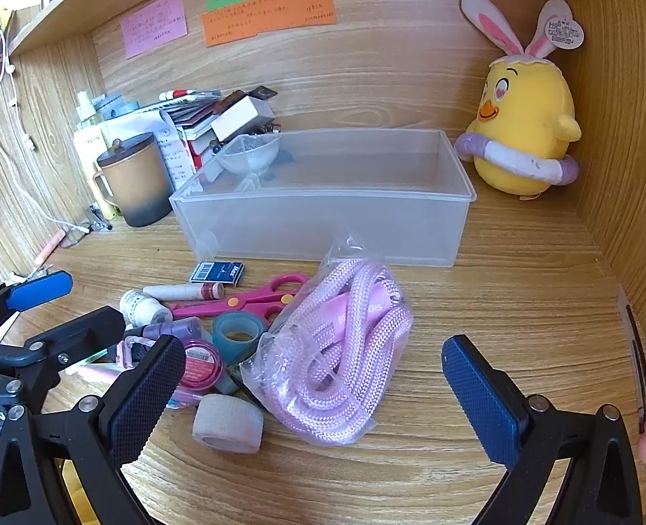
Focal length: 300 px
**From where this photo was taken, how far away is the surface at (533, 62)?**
8.7 inches

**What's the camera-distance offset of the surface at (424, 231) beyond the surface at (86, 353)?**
5.2 inches

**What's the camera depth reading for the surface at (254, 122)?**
15.5 inches

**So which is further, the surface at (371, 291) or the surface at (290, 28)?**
The surface at (290, 28)

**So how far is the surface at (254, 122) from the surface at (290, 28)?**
6.1 inches

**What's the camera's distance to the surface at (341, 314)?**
6.7 inches

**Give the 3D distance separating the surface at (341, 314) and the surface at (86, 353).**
5.3 inches

